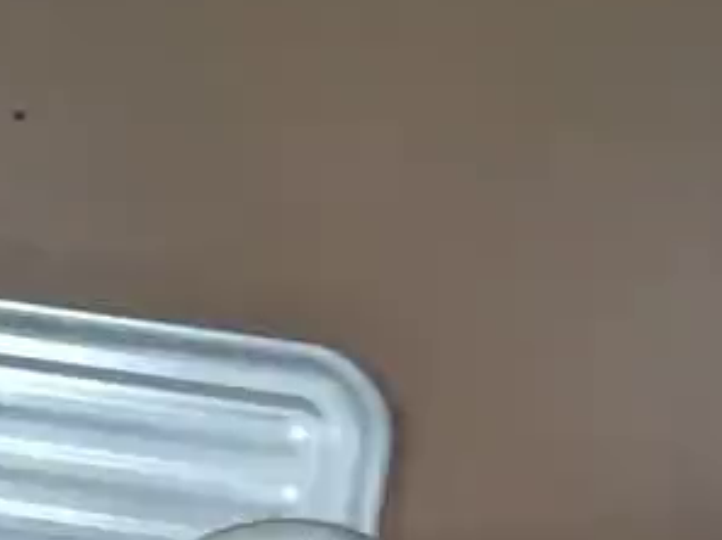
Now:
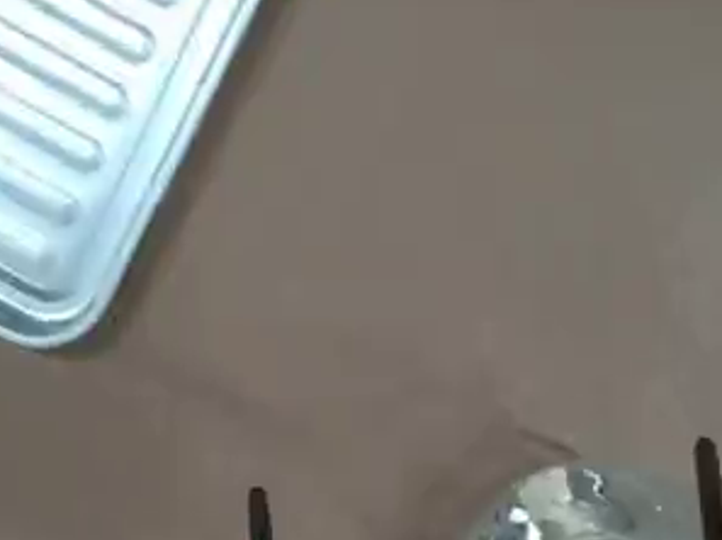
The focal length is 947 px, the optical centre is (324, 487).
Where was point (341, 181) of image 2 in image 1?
out of view
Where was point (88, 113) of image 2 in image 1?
out of view
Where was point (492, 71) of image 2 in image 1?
[613, 518]
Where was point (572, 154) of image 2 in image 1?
out of view
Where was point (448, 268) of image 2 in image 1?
out of view
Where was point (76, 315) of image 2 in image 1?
out of view
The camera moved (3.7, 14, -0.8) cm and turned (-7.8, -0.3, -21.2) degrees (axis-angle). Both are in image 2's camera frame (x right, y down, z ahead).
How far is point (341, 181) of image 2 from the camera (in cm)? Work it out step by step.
In image 1: out of view, so can't triangulate
Depth ~ 32.2 cm
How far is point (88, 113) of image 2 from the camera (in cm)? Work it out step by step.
In image 1: out of view, so can't triangulate
Depth ~ 32.0 cm
